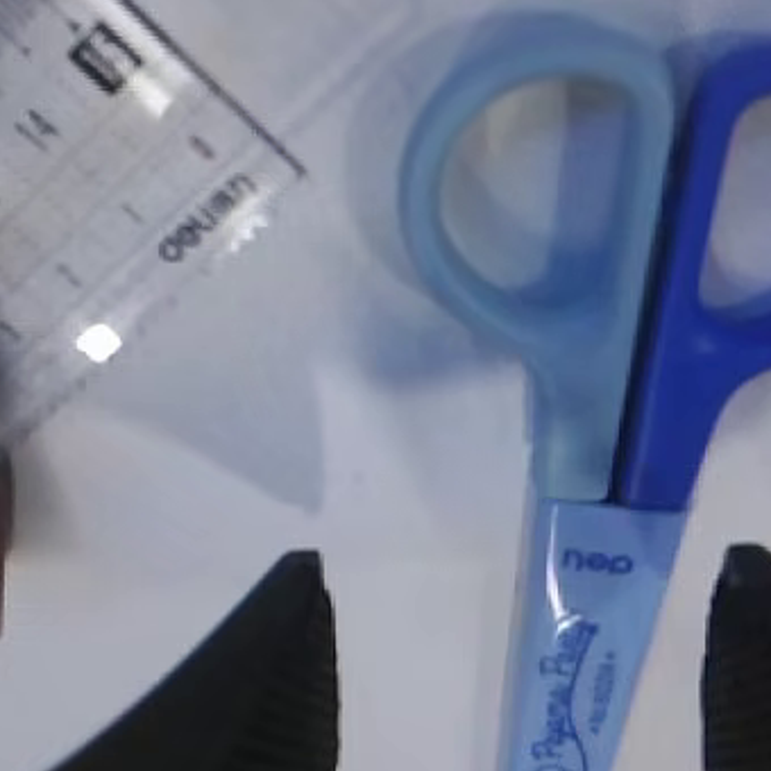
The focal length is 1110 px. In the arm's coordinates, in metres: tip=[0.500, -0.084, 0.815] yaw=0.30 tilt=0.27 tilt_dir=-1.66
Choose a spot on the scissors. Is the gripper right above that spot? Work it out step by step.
Scissors: pixel (640, 393)
Going straight down, the gripper lands at: (524, 489)
Error right in the picture ≈ 0.013 m
Error up in the picture ≈ 0.015 m
Picture right, in the arm's axes = (cos(yaw), sin(yaw)) = (cos(0.30), sin(0.30)) = (0.955, 0.296)
Picture up, in the arm's axes = (-sin(yaw), cos(yaw)) = (-0.296, 0.955)
Move = error right × picture right + error up × picture up = 0.013 × (0.955, 0.296) + 0.015 × (-0.296, 0.955) = (0.008, 0.018) m
Goal = tip + move = (0.500, -0.084) + (0.008, 0.018) = (0.508, -0.066) m
Length of the move = √(0.008² + 0.018²) = 0.01970 m
Lined up (within 0.02 m)? 0.01970 < 0.02, so yes
